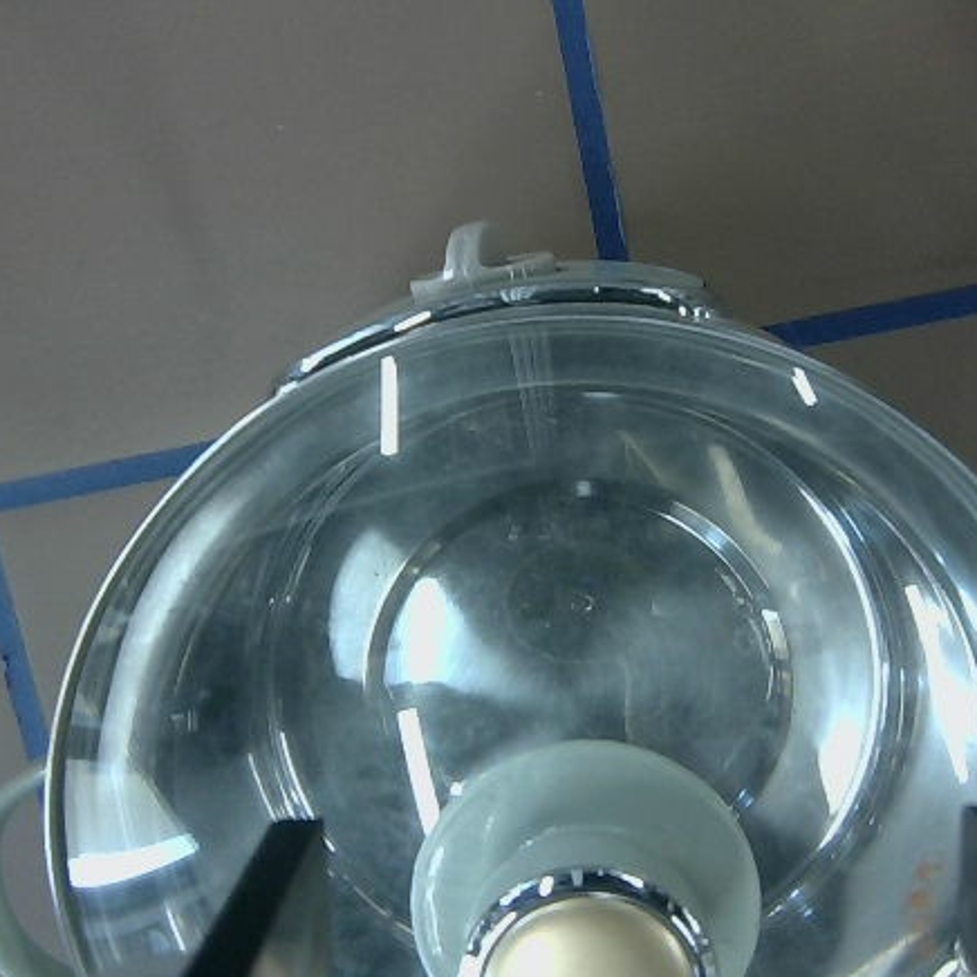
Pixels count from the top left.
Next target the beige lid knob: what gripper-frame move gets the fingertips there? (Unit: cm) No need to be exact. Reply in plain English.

Move 1 cm left, 3 cm down and 1 cm forward.

